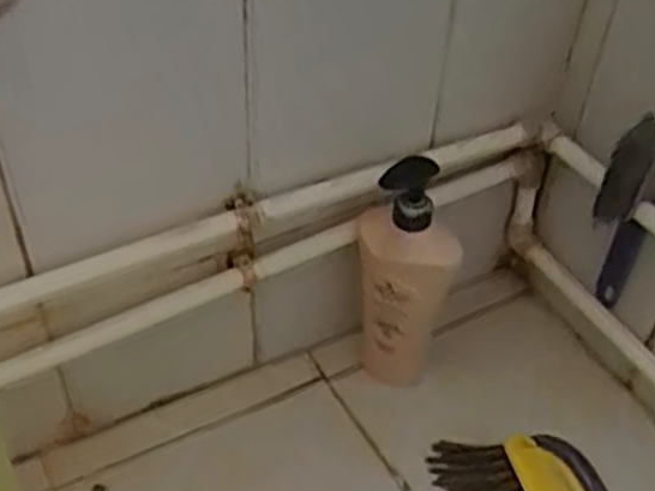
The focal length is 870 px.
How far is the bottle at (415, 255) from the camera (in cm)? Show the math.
Edges: (406, 157), (415, 380)
True span ≈ 21.9 cm
Span in the image = sqrt((415 - 406)^2 + (380 - 157)^2) = 223 px
Distance = focal length * true span / span in the image = 870 * 21.9 / 223 = 85.4 cm
